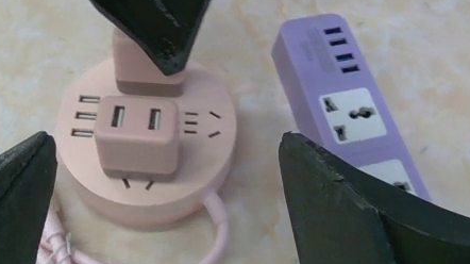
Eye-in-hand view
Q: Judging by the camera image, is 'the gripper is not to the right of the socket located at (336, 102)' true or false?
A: true
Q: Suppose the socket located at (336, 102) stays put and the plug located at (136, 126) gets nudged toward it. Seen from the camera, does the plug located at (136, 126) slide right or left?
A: right
